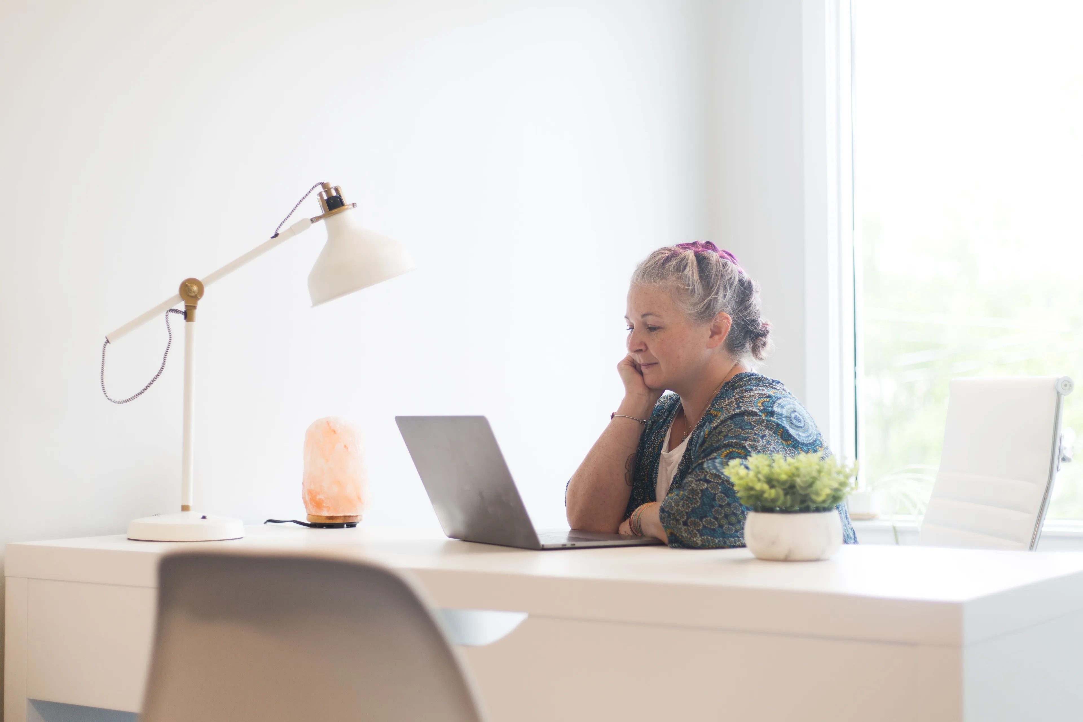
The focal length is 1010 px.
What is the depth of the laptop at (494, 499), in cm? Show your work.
Edges: (395, 419), (658, 542)
Physical span ≈ 41.4 cm
Span in the image = √((658 - 395)² + (542 - 419)²) = 290 px
Distance = focal length · physical span / span in the image = 1010 · 41.4 / 290 = 144.2 cm
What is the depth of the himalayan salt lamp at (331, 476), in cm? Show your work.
Edges: (333, 416), (336, 522)
Physical span ≈ 18.4 cm
Span in the image = √((336 - 333)² + (522 - 416)²) = 106 px
Distance = focal length · physical span / span in the image = 1010 · 18.4 / 106 = 175.3 cm
